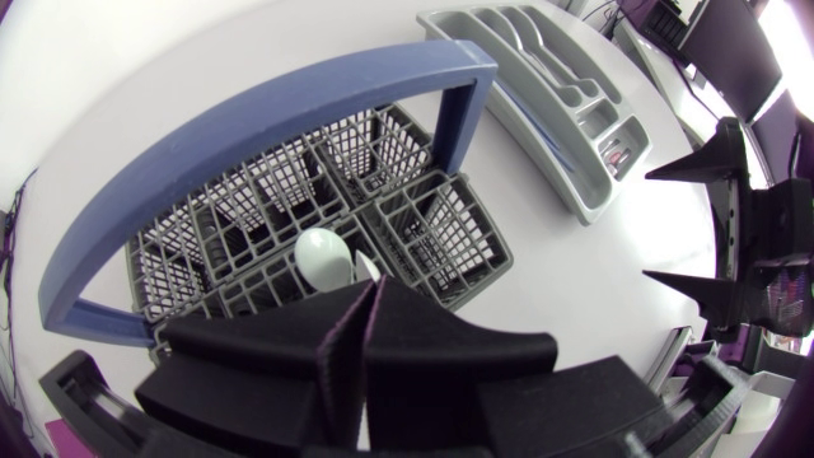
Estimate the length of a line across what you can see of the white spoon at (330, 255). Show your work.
Real span: about 2.2 cm
Edges: (300, 271), (348, 247)
Span in the image = sqrt((348 - 300)^2 + (271 - 247)^2) = 54 px
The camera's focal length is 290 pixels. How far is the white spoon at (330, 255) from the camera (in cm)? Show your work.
Depth = focal length * real span / span in the image = 290 * 2.2 / 54 = 11.8 cm
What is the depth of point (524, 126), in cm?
29.3
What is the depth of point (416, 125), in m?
0.182
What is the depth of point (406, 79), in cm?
7.3
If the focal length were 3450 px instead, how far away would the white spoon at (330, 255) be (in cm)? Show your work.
Depth = focal length * real span / span in the image = 3450 * 2.2 / 54 = 140.6 cm
